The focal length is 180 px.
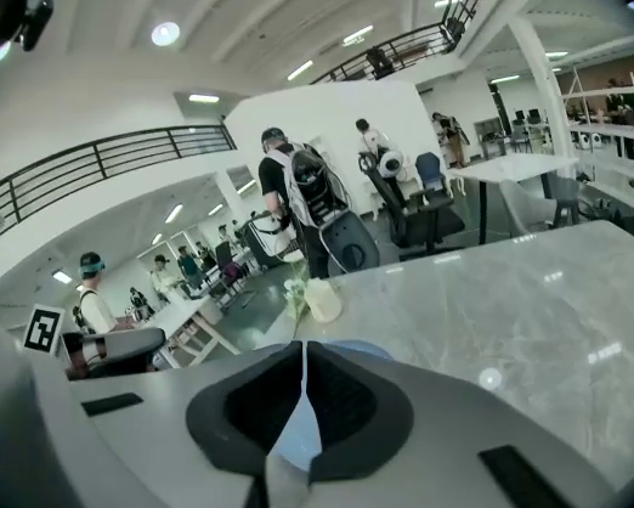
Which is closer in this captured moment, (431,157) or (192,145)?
(431,157)

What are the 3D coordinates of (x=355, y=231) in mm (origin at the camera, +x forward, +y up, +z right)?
(1187, 147, 251)

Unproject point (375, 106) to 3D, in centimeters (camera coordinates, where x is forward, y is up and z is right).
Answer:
(266.7, 259.7, 107.3)

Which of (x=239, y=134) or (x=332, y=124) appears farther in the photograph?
(x=239, y=134)

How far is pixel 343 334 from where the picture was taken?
0.45 meters

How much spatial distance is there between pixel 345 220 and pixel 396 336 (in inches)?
35.16

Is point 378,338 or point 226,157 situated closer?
point 378,338

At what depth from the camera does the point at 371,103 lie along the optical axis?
2669 mm

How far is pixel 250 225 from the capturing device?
3.28m

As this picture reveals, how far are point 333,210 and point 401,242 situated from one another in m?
0.65

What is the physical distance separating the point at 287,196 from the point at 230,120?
4169 millimetres

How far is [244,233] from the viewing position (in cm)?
339.8

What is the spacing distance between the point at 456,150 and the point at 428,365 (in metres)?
5.61

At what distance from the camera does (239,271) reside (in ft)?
8.59

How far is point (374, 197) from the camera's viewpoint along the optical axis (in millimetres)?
3366

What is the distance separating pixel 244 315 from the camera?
247.9 cm

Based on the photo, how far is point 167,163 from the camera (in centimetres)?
255.3
